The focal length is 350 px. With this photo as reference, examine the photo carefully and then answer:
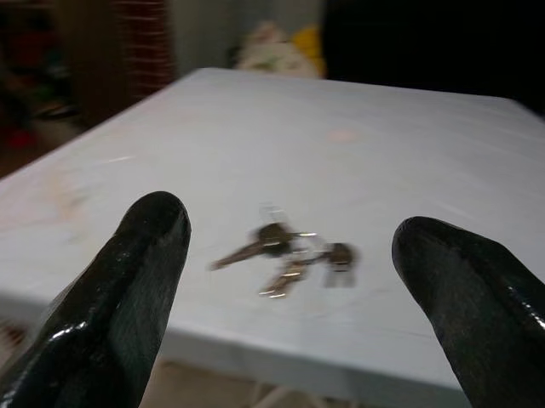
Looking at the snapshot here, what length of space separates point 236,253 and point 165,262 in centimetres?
23.8

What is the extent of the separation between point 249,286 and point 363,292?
0.095 meters

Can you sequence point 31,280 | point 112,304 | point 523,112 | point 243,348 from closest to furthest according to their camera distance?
1. point 112,304
2. point 243,348
3. point 31,280
4. point 523,112

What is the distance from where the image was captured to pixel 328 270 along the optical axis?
1.002 feet

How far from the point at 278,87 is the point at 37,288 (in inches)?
28.55

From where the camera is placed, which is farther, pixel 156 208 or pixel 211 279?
pixel 211 279

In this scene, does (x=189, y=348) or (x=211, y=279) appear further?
(x=211, y=279)

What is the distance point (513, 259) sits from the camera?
71 mm

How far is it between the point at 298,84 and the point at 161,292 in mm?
879

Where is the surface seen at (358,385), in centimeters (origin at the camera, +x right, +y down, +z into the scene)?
(5.8, 12.4, 23.7)

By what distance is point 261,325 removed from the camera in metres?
0.257

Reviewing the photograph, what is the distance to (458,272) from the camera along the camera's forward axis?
0.076 metres

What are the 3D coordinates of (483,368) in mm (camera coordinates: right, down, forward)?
(43, 33, 70)

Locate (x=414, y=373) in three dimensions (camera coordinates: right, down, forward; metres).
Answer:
(0.093, 0.112, 0.228)

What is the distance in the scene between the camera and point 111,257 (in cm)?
6.7

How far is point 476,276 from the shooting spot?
2.77 inches

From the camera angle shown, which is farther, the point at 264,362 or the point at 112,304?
the point at 264,362

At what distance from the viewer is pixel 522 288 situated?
0.064 meters

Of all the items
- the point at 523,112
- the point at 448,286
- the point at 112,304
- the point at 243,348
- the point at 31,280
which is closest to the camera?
the point at 112,304

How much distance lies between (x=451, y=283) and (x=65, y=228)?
14.34 inches

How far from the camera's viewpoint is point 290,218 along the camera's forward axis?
367 mm

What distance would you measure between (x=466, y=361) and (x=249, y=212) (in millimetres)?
309

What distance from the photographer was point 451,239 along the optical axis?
8.1 centimetres
